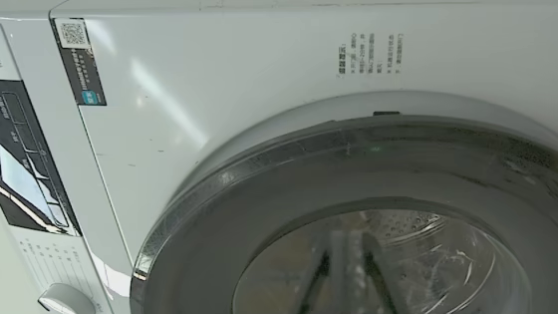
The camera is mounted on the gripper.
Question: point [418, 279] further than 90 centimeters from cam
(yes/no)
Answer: no

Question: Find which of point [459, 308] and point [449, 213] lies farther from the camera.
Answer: point [459, 308]

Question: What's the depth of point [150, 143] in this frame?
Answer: 42.1 centimeters

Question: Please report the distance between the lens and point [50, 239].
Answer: 52.5 centimeters

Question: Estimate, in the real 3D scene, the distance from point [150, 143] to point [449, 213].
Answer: 25.3 centimeters

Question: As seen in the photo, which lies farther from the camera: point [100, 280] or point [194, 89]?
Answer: point [100, 280]

